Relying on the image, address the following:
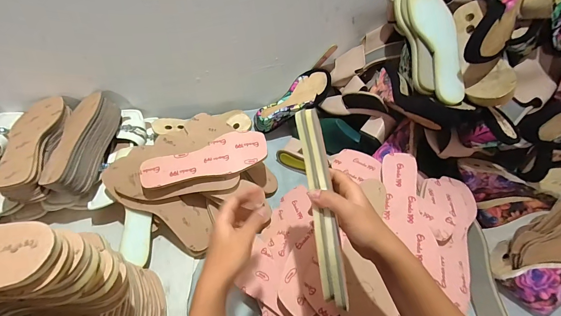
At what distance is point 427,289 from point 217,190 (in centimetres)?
39.1

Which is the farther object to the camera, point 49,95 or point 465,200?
point 49,95

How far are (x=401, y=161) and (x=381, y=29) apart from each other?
1.257 ft

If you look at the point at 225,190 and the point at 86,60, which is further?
the point at 86,60

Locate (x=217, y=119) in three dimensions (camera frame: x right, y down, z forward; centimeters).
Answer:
(-14.5, -8.8, 66.5)

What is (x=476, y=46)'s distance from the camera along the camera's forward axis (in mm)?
496

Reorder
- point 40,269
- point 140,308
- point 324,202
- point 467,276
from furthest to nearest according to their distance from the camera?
1. point 467,276
2. point 140,308
3. point 324,202
4. point 40,269

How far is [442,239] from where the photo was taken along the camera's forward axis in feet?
1.539

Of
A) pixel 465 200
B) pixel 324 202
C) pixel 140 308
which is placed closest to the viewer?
pixel 324 202

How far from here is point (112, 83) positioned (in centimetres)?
72.0

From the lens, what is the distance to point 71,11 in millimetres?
638

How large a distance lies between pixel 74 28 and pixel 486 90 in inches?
33.61

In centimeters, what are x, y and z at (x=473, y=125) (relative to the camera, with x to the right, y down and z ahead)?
(36.5, -6.2, 54.8)

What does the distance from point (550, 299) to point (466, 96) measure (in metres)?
0.388

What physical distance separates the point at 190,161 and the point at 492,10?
1.955 feet

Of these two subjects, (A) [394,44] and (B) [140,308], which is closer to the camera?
(B) [140,308]

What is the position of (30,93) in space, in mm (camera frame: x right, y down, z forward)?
(-575, -148, 668)

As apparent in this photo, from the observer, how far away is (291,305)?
45.1 cm

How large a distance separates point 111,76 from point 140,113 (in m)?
0.108

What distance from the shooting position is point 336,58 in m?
0.779

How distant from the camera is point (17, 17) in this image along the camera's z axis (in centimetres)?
61.1

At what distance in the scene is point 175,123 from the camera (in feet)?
2.312

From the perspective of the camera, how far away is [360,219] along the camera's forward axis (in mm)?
308
